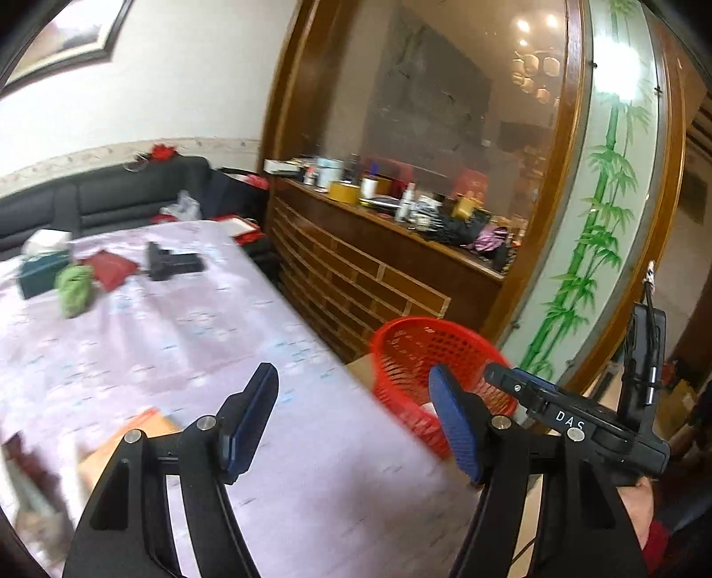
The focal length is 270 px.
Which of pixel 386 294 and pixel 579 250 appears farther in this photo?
pixel 386 294

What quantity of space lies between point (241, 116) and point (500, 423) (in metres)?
1.91

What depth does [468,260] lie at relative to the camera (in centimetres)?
57.1

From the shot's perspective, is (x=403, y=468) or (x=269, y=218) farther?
(x=269, y=218)

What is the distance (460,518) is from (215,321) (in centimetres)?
38.3

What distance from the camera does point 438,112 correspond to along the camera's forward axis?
2.229 ft

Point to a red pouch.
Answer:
(111,266)

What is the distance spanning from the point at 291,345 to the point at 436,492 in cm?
24.4

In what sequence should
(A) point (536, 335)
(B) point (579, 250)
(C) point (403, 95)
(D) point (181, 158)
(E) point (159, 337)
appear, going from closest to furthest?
(E) point (159, 337) < (B) point (579, 250) < (A) point (536, 335) < (C) point (403, 95) < (D) point (181, 158)

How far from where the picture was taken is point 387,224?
2.271 feet

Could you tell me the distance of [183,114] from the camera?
3.653 ft

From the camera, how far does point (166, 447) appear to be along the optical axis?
6.3 cm

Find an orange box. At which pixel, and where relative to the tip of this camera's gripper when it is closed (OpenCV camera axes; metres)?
[153, 424], offset (-0.177, 0.078, 0.043)

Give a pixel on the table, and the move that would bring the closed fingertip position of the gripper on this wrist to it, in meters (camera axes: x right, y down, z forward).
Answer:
(186,324), offset (-0.232, 0.004, 0.196)

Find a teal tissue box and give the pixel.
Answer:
(42, 266)

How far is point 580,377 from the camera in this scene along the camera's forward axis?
0.41 meters

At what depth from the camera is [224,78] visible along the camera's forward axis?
1130 millimetres

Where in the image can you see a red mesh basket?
(400,346)

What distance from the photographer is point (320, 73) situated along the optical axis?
1.05 meters

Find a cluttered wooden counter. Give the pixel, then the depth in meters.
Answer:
(400, 231), 0.668 meters

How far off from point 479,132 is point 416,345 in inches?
24.36

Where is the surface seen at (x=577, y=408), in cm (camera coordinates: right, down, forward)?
(13.5, 6.8, 11.4)

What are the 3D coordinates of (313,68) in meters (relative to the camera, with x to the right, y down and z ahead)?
(-0.211, -1.154, 1.019)
